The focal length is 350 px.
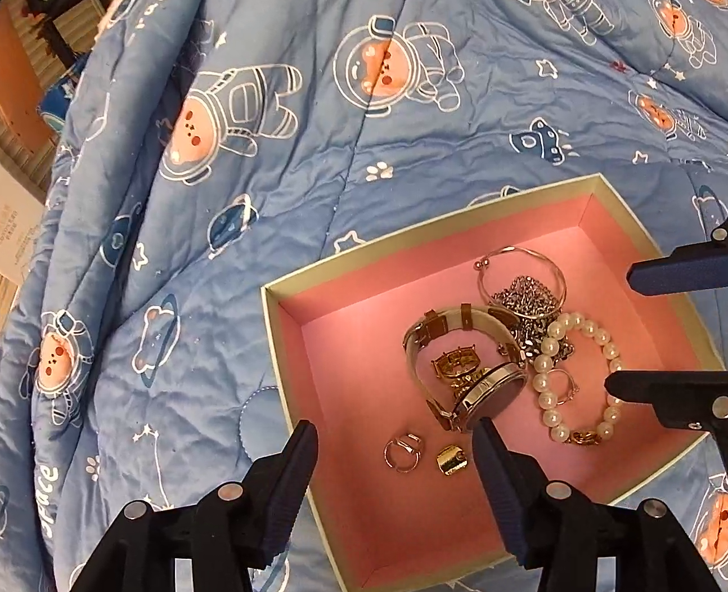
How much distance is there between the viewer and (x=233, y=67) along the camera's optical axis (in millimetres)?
181

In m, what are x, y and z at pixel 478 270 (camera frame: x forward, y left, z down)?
(0.197, -0.067, -0.016)

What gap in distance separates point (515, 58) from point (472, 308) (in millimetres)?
248

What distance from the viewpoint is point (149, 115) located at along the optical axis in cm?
20.6

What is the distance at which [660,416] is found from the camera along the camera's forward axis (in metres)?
0.076

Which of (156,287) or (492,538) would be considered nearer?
(492,538)

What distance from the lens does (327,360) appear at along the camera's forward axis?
19.2 centimetres

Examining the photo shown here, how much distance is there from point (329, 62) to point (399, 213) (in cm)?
12.6

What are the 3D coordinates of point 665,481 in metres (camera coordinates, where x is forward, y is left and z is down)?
(0.112, -0.163, 0.096)

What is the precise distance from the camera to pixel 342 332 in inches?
7.79

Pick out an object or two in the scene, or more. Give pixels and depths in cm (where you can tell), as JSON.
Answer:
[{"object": "pearl bracelet", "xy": [583, 373]}, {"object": "watch", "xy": [486, 396], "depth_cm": 13.2}, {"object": "thin bangle", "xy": [520, 254]}, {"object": "pink-lined box", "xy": [307, 362]}, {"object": "silver chain", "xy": [526, 300]}, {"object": "gold ring", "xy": [450, 458]}]

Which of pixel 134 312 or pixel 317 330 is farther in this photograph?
pixel 134 312

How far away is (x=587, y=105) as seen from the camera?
0.237 m

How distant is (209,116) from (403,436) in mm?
233

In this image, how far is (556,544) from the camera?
1.92 inches

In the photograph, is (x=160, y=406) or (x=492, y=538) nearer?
(x=492, y=538)

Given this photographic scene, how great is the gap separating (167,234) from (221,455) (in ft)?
0.535

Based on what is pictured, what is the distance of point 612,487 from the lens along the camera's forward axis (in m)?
0.100
